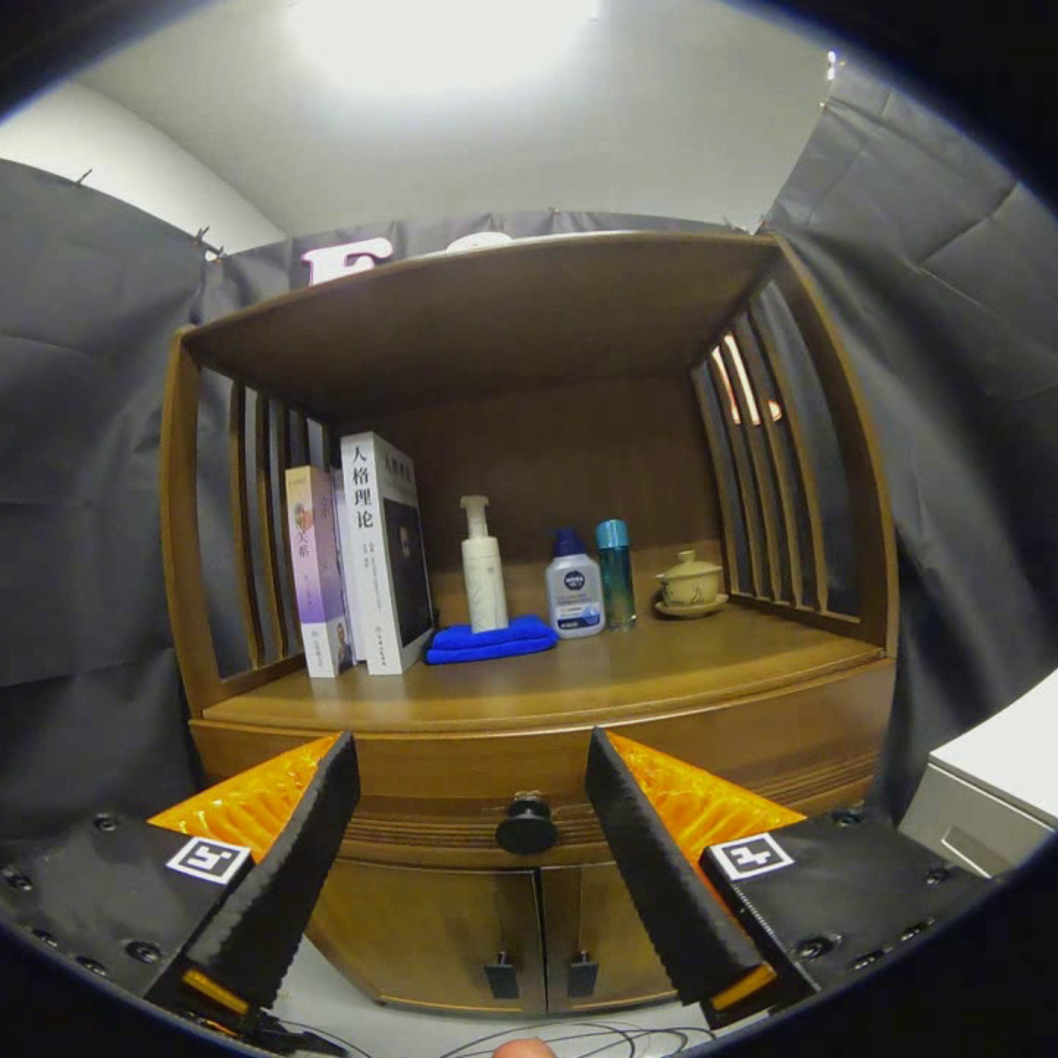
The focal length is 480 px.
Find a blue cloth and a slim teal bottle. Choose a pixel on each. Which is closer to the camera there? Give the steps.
Blue cloth: at (459, 644), depth ≈ 47.5 cm
Slim teal bottle: at (616, 556), depth ≈ 52.9 cm
Depths: 47.5 < 52.9
Closer to the camera: blue cloth
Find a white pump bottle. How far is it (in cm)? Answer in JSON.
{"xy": [485, 589], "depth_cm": 53.7}
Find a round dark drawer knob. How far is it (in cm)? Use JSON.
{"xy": [523, 832], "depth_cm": 22.9}
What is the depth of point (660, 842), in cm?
7.7
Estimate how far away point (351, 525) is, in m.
0.457
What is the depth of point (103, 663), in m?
0.649
